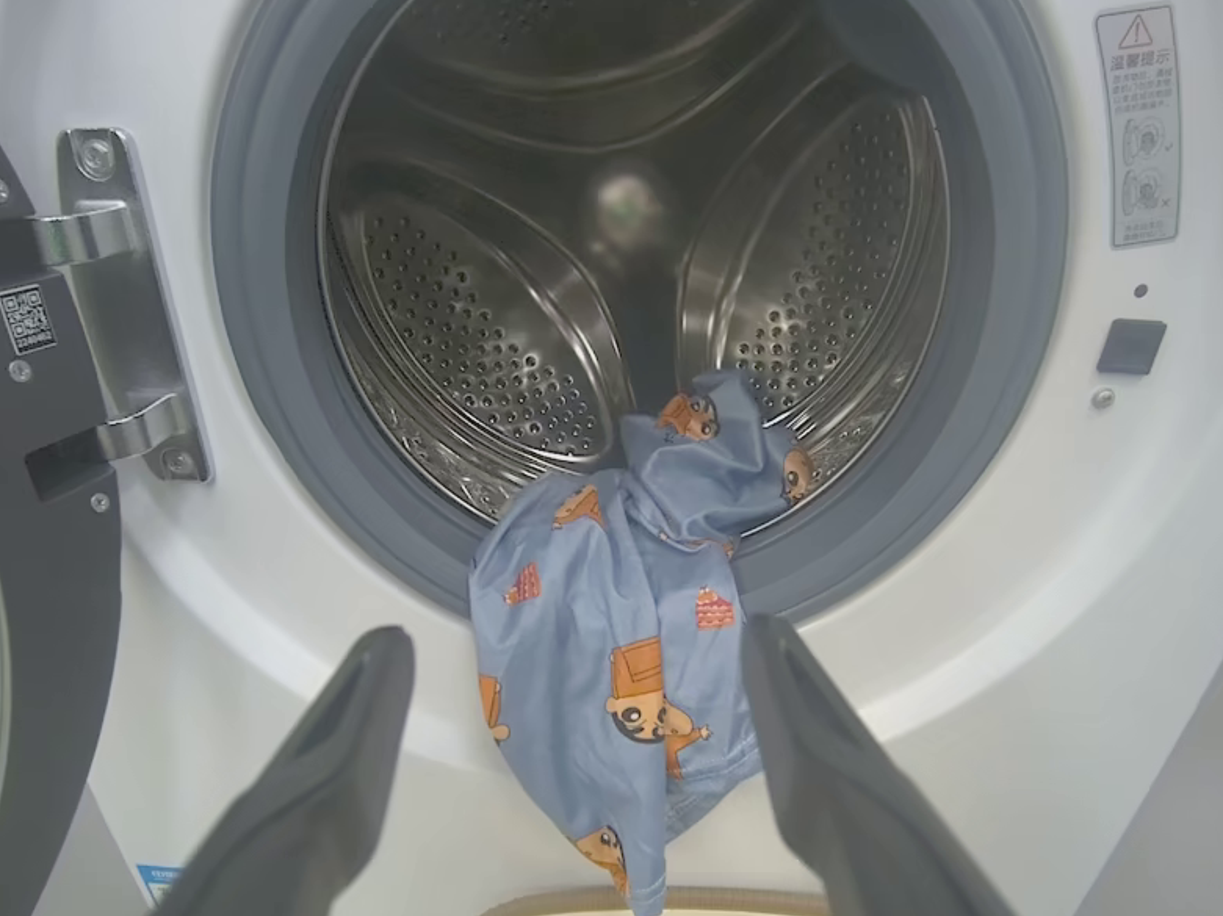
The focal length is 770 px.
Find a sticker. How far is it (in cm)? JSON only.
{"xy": [1137, 30], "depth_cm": 25.5}
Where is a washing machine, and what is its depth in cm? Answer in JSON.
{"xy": [141, 268], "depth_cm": 29.5}
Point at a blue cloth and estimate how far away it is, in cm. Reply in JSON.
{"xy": [608, 609], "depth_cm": 37.4}
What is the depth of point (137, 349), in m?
0.312
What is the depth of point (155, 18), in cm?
25.7
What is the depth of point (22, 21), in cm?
25.5
